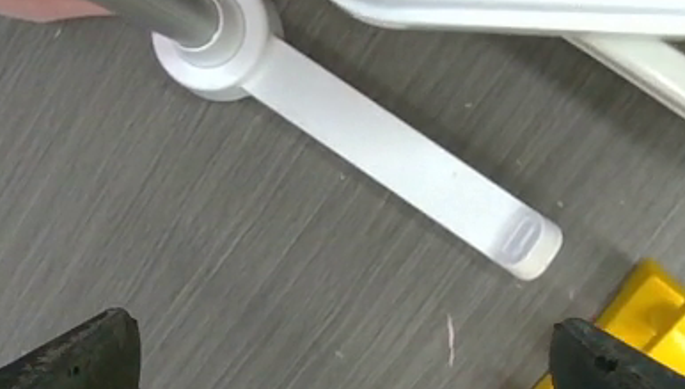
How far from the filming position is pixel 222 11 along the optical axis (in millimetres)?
337

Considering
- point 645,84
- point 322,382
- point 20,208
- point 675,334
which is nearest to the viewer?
point 645,84

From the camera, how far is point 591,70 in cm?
35.1

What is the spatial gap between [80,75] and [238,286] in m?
0.14

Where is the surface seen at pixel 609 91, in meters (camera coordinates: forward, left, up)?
(0.350, -0.122, 0.047)

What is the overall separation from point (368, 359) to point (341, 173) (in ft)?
0.30

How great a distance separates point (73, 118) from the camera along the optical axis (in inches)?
15.79

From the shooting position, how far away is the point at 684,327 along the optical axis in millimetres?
262

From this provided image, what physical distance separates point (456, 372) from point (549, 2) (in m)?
0.21

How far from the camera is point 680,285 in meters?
0.34

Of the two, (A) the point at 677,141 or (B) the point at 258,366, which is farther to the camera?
(B) the point at 258,366

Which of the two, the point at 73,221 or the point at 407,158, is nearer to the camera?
the point at 407,158

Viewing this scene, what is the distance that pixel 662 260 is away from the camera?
34.8cm

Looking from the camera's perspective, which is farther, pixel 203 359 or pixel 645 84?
pixel 203 359

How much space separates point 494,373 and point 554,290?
0.05 m

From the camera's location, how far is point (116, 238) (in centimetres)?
39.9

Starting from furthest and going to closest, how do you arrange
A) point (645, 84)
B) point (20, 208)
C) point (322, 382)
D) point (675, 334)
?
point (20, 208), point (322, 382), point (675, 334), point (645, 84)

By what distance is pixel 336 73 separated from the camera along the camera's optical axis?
0.37 m

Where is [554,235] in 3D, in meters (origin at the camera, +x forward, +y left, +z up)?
(0.333, -0.093, -0.018)

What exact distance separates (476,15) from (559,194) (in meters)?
0.17

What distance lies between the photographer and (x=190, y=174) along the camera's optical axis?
390mm

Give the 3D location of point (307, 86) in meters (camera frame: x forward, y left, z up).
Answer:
(0.353, 0.016, 0.049)

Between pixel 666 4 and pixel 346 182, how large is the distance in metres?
0.20
